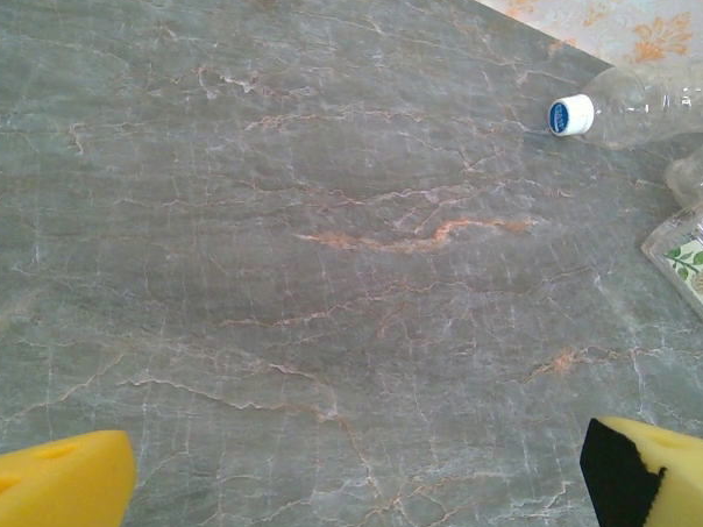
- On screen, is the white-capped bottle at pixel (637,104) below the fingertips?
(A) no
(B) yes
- A
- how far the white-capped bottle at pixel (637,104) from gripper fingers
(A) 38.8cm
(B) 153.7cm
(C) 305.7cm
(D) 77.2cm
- A
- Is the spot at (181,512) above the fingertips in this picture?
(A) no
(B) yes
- A
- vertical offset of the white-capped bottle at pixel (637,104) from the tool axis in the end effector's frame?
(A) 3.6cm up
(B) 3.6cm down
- A
